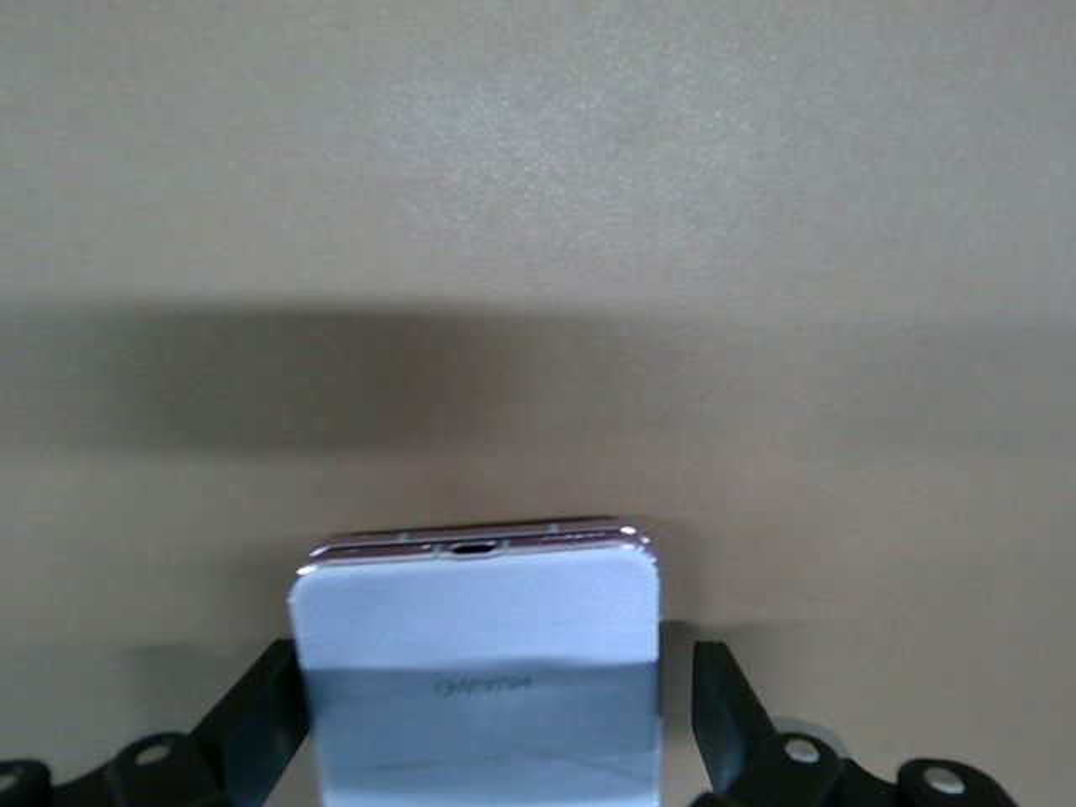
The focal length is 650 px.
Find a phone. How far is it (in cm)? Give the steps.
Pixel: (479, 659)
Opposite edges: (302, 665), (658, 661)
Size in pixels = √((658 − 302)² + (665 − 661)²) = 356 px
Actual size ≈ 7.3 cm
Distance = focal length × actual size ÷ size in pixels = 650 × 7.3 ÷ 356 = 13.3 cm
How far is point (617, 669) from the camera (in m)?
0.136
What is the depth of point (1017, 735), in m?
0.168
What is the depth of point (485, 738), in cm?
13.7
